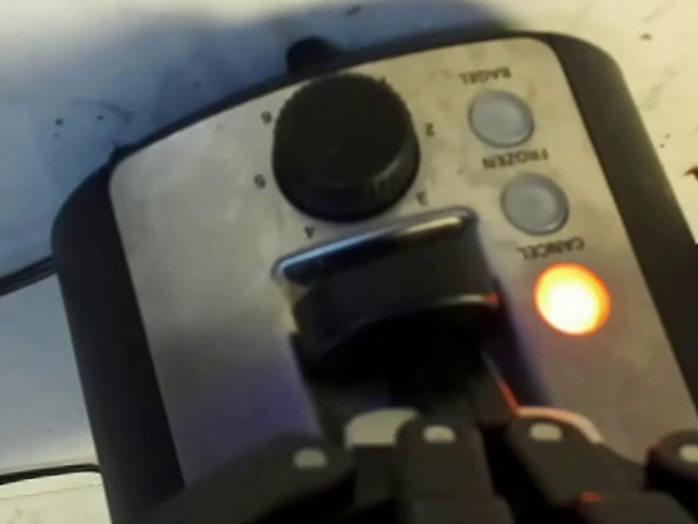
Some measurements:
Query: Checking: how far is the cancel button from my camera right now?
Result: 16cm.
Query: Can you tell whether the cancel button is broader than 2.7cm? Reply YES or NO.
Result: NO.
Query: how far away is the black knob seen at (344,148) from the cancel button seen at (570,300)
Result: 5cm.
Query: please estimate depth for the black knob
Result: 15cm.
